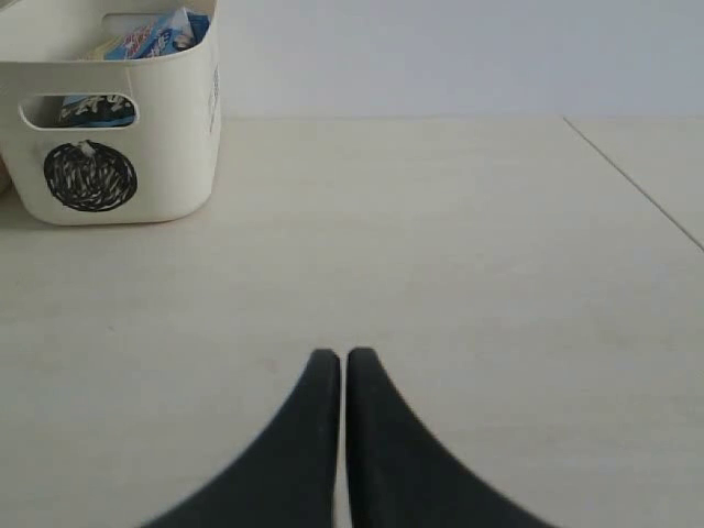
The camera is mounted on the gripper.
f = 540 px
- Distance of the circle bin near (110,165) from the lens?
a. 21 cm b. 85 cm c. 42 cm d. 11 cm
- c
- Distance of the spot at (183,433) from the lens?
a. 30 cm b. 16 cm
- a
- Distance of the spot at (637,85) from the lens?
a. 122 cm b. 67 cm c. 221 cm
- b
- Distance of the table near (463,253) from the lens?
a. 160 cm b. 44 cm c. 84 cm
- b
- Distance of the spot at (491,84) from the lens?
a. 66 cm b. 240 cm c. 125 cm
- a
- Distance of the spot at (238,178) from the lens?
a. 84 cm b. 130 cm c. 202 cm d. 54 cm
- d
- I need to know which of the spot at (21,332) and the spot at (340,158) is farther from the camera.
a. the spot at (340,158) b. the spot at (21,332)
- a
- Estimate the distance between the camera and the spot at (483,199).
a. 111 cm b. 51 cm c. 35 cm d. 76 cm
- b
